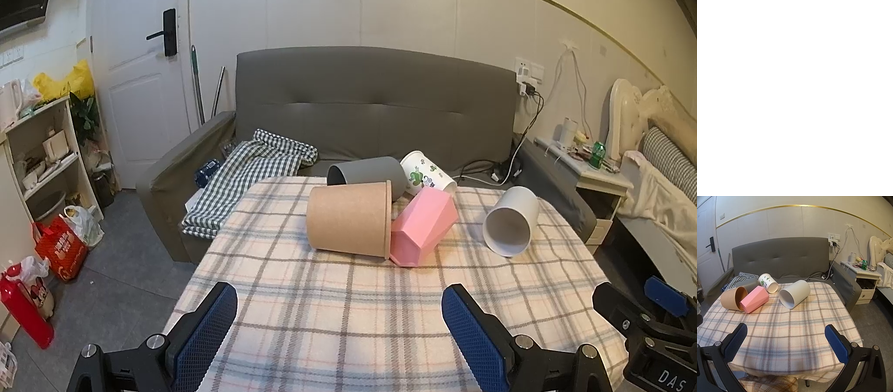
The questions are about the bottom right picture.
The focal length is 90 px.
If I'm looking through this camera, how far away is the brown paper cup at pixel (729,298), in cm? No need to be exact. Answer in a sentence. Seen from the camera, the brown paper cup at pixel (729,298) lies at a depth of 25cm.
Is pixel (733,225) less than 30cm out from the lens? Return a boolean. false
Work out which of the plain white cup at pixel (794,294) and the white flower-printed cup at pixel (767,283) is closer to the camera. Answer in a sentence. In this photo, of the plain white cup at pixel (794,294) and the white flower-printed cup at pixel (767,283), the one closer to the camera is the plain white cup.
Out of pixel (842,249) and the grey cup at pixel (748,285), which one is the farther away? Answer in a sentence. Measured from the camera, the farther of pixel (842,249) and the grey cup at pixel (748,285) is pixel (842,249).
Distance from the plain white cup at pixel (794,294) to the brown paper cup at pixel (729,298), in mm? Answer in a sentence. The Euclidean distance from the brown paper cup at pixel (729,298) to the plain white cup at pixel (794,294) measures 217mm.
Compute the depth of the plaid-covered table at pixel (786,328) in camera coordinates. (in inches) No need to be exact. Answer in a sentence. In this image, the depth of the plaid-covered table at pixel (786,328) is roughly 10in.
